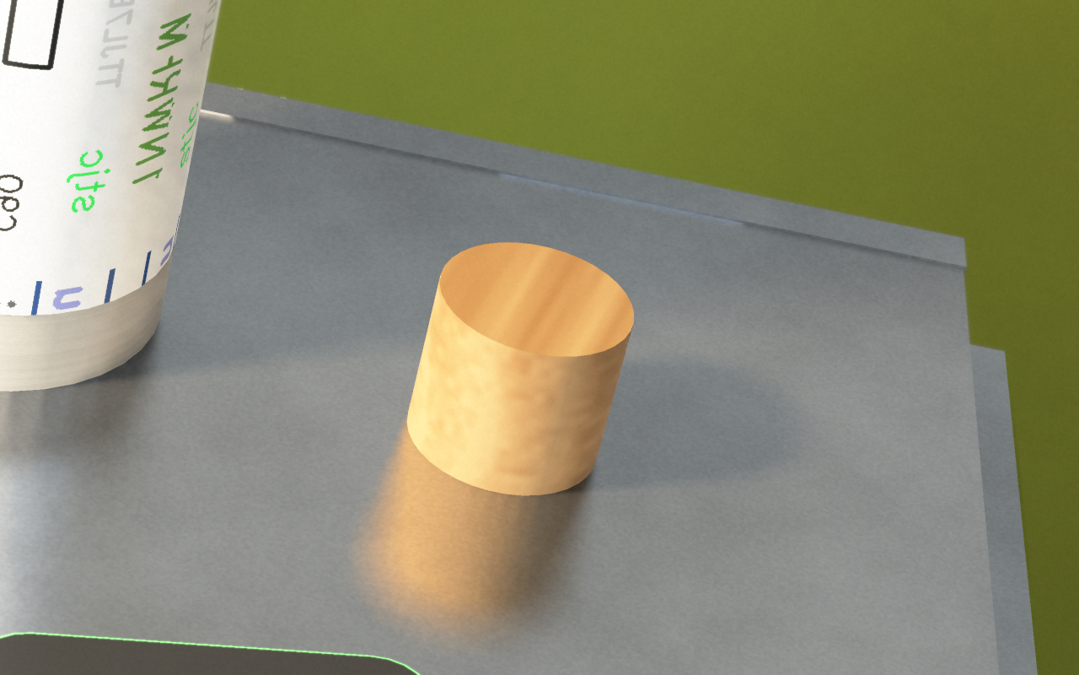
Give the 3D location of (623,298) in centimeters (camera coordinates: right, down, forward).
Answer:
(1.4, -0.6, 63.5)

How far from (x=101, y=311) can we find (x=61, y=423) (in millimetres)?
19

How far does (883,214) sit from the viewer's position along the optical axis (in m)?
1.243

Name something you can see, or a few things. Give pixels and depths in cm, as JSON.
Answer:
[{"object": "cylinder", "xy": [519, 368], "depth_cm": 61.8}]

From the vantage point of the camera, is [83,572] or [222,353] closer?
[83,572]

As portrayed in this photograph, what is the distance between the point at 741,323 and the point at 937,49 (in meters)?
0.534

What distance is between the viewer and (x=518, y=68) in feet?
4.208

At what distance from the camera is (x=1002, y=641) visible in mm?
648

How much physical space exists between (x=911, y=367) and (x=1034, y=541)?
1.941 ft

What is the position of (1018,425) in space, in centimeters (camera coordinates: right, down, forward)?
(15.4, 2.8, 125.3)

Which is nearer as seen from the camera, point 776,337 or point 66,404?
point 66,404

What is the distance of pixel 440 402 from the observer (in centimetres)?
62.9

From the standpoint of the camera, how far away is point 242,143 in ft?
2.308

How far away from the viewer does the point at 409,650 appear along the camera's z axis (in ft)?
1.945

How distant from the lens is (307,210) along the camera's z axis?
0.689 m

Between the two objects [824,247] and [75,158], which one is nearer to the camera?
[75,158]

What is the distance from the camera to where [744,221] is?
717 millimetres

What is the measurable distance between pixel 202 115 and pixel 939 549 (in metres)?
0.162
